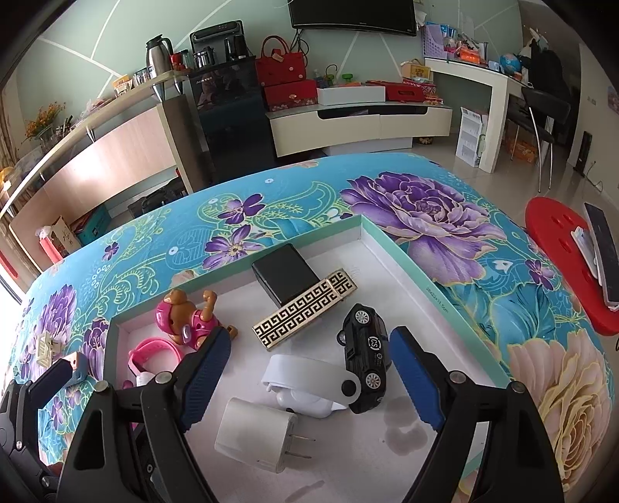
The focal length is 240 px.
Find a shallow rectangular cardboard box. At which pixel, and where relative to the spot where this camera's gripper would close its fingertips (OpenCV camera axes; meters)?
(380, 239), offset (0.067, -0.061, 0.085)

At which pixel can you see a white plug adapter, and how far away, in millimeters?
(253, 435), 111 millimeters

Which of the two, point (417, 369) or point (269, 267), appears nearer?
point (417, 369)

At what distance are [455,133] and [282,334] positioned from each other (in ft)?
6.892

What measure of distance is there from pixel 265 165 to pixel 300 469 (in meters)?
1.290

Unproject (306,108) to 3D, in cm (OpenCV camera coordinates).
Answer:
(-0.8, -87.4, 111.0)

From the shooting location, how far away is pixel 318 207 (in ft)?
0.954

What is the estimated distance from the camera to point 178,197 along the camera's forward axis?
104.8 cm

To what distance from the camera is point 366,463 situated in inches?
4.34

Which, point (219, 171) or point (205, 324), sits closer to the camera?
point (205, 324)

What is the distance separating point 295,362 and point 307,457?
6.5 cm

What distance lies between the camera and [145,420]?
0.153 ft

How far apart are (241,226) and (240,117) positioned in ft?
3.247

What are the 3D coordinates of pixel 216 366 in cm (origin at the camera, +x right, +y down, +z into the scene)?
(-4.0, 4.4, 9.2)

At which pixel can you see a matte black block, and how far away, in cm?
(284, 276), 19.3 cm

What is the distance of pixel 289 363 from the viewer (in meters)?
0.124

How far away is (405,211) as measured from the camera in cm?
26.8

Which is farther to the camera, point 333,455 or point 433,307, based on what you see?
point 433,307

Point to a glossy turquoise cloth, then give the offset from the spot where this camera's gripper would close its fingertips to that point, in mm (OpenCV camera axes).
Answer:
(445, 216), offset (168, -98, 125)

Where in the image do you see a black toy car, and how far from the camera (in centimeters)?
(366, 357), 13.3 centimeters

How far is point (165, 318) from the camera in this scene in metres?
0.170

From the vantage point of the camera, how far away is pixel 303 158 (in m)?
1.370
